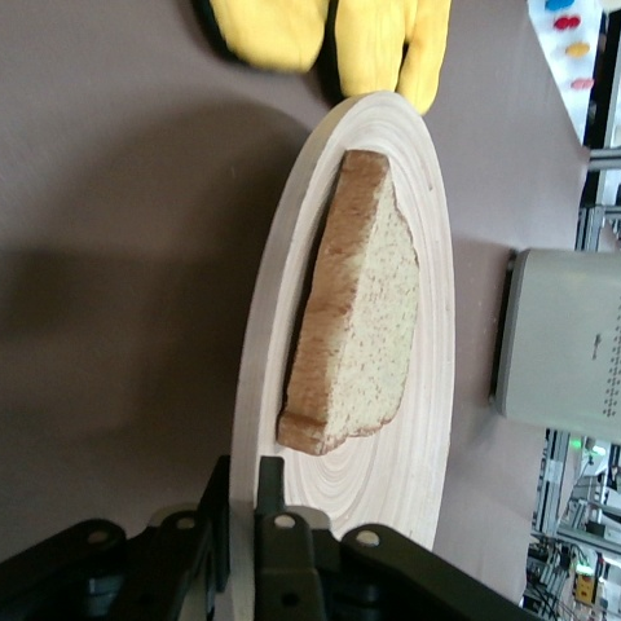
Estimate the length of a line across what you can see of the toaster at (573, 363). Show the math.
Real size ≈ 23.9 cm
Edges: (563, 430), (591, 251)
Size in pixels = √((591 − 563)² + (430 − 251)²) = 181 px
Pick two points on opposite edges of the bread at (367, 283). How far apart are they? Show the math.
Real size ≈ 9.9 cm
Edges: (330, 450), (391, 178)
Size in pixels = √((391 − 330)² + (450 − 178)²) = 279 px
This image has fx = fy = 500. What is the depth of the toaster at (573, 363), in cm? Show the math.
Distance from the camera = focal length × real size / size in pixels = 500 × 23.9 / 181 = 66.0 cm
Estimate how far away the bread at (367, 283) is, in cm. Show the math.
Distance from the camera = focal length × real size / size in pixels = 500 × 9.9 / 279 = 17.7 cm
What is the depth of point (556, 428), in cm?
67.9
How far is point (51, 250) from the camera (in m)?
0.168
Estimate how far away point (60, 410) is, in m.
0.177
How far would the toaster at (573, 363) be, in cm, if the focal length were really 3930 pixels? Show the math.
Distance from the camera = focal length × real size / size in pixels = 3930 × 23.9 / 181 = 518.9 cm
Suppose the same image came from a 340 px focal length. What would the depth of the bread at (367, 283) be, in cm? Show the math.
Distance from the camera = focal length × real size / size in pixels = 340 × 9.9 / 279 = 12.1 cm
